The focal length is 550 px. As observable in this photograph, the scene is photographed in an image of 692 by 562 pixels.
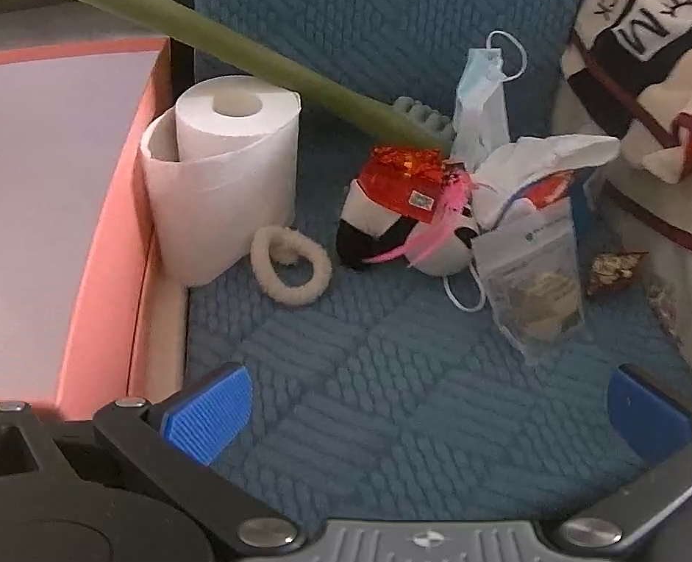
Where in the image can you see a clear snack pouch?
(535, 279)

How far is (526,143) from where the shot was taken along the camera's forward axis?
0.452m

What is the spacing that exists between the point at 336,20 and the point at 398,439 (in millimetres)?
349

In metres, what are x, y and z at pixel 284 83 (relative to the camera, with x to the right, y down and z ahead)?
(-0.051, -0.153, 0.412)

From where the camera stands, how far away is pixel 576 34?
18.62 inches

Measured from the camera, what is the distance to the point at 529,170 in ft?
1.298

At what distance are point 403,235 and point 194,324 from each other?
0.546 ft

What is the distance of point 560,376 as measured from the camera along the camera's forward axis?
381mm

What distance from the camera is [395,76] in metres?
0.493

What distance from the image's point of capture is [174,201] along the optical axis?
35.6cm

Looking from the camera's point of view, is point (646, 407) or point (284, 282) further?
point (284, 282)

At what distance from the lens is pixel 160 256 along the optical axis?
410 mm

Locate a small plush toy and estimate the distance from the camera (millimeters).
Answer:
(402,219), 402 millimeters

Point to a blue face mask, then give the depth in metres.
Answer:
(479, 102), 0.411 metres

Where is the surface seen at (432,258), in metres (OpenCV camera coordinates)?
(0.063, -0.017, 0.404)

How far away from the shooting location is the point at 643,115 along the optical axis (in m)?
0.398

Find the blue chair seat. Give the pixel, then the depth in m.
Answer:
[388, 367], 0.380 m

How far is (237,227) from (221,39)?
14.2 cm

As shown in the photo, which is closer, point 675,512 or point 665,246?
point 675,512

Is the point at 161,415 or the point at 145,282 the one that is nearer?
the point at 161,415

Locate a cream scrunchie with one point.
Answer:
[290, 267]

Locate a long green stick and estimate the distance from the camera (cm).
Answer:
(211, 28), 37.6 cm

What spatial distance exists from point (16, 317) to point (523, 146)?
440mm
